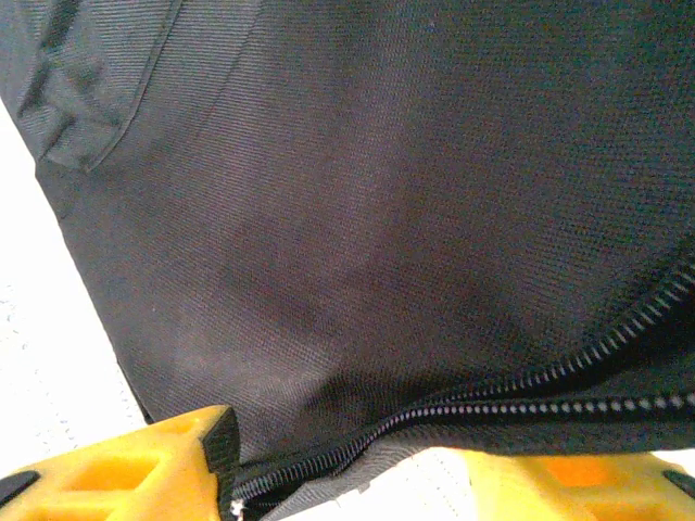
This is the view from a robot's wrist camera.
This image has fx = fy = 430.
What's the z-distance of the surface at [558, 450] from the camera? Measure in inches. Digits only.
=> 2.7
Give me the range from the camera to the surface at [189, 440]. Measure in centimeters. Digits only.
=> 7.4
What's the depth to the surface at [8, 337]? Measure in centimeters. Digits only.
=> 54.4
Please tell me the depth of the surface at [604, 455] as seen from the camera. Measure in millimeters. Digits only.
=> 67
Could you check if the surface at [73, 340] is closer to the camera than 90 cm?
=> yes
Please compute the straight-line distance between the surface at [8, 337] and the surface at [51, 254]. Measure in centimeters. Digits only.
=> 13.2
